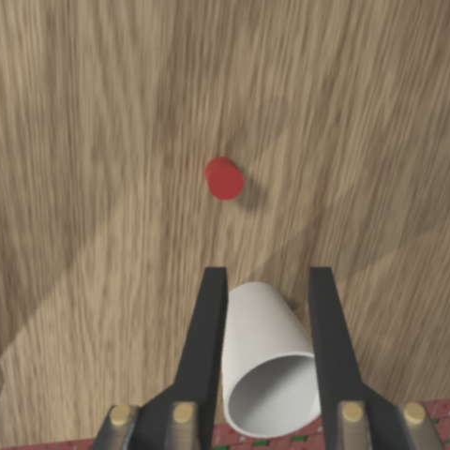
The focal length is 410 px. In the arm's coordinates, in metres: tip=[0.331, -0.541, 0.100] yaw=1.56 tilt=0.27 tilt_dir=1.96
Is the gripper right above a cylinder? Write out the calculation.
Cylinder: at (223, 178)
Where the gripper would land: (209, 150)
Offset right in the picture ≈ 0.007 m
Offset up in the picture ≈ -0.015 m
Picture right, in the arm's axes = (cos(yaw), sin(yaw)) = (cos(1.56), sin(1.56)) = (0.011, 1.000)
Picture up, in the arm's axes = (-sin(yaw), cos(yaw)) = (-1.000, 0.011)
Move = offset right * picture right + offset up * picture up = 0.007 * (0.011, 1.000) + (-0.015) * (-1.000, 0.011) = (0.015, 0.007) m
Target = tip + move = (0.331, -0.541) + (0.015, 0.007) = (0.346, -0.534) m
Distance to move = sqrt(0.015^2 + 0.007^2) = 0.017 m
Lined up (within 0.02 m)? 0.017 < 0.02, so yes
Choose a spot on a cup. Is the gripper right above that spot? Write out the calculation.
Cup: at (276, 382)
Where the gripper would land: (209, 150)
Offset right in the picture ≈ 0.039 m
Offset up in the picture ≈ -0.190 m
Picture right, in the arm's axes = (cos(yaw), sin(yaw)) = (cos(1.56), sin(1.56)) = (0.011, 1.000)
Picture up, in the arm's axes = (-sin(yaw), cos(yaw)) = (-1.000, 0.011)
Move = offset right * picture right + offset up * picture up = 0.039 * (0.011, 1.000) + (-0.190) * (-1.000, 0.011) = (0.190, 0.037) m
Target = tip + move = (0.331, -0.541) + (0.190, 0.037) = (0.521, -0.504) m
Distance to move = sqrt(0.190^2 + 0.037^2) = 0.194 m
Lined up (within 0.02 m)? 0.194 >= 0.02, so no
